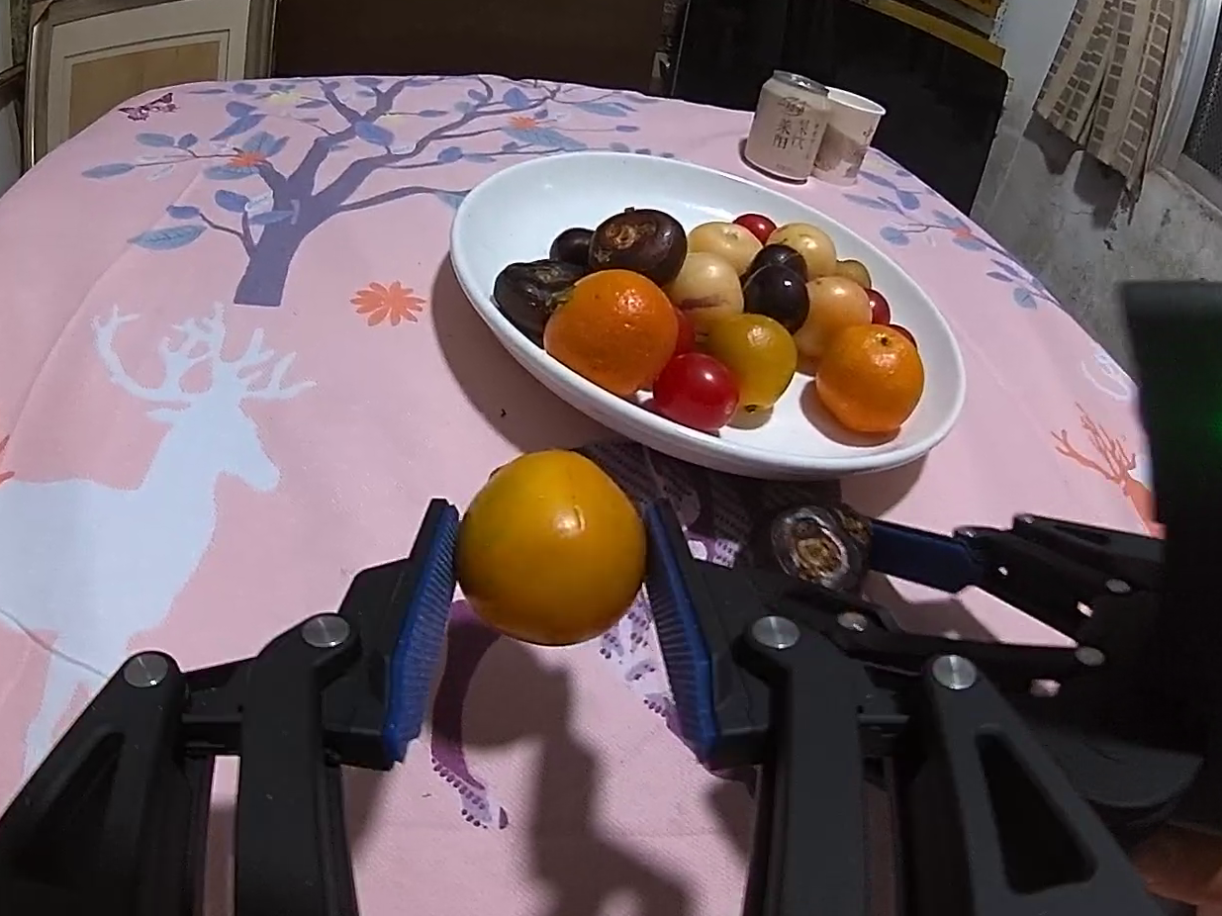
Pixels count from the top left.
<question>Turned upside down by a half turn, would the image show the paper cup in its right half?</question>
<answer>No</answer>
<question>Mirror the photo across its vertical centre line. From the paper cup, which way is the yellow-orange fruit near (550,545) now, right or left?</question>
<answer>Right</answer>
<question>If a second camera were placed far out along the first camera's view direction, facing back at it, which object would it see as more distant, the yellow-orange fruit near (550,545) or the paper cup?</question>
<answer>The yellow-orange fruit</answer>
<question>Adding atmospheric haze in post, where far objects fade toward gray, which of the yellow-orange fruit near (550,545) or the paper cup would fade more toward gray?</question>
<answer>The paper cup</answer>
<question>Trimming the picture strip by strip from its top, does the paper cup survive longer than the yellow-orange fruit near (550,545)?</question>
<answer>No</answer>
